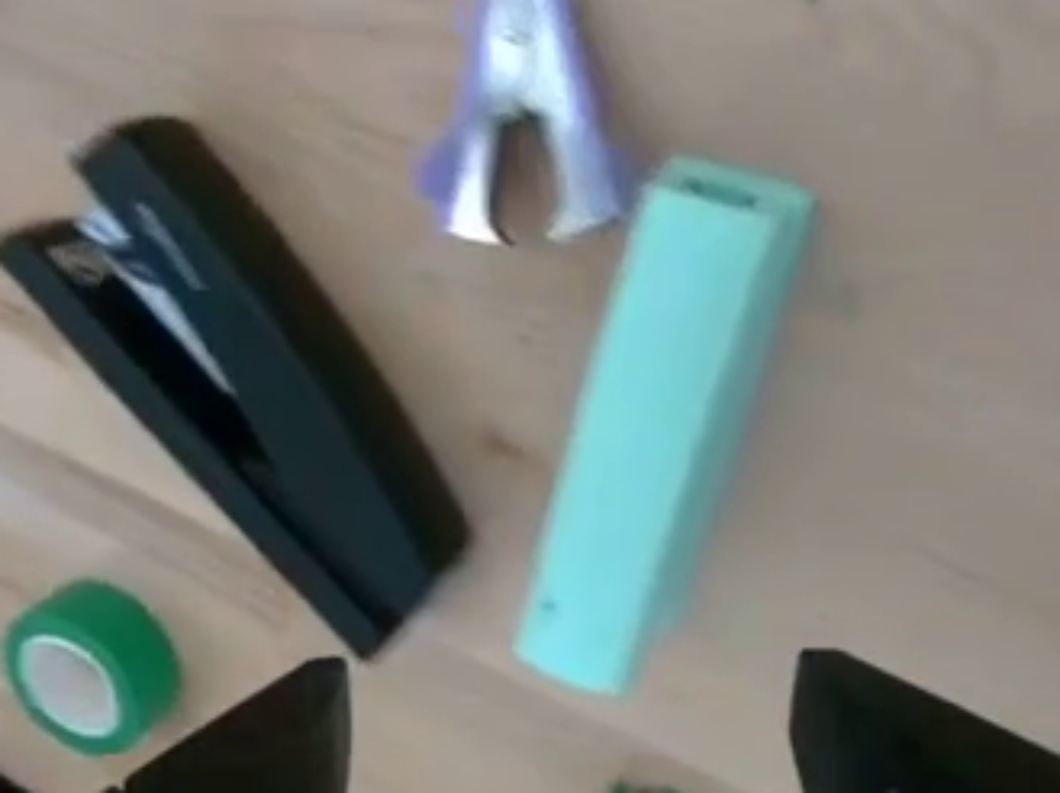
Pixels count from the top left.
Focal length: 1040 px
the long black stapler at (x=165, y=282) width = 2.4 in
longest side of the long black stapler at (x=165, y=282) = 5.5 in
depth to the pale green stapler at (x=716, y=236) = 8.3 in
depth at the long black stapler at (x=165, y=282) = 10.9 in
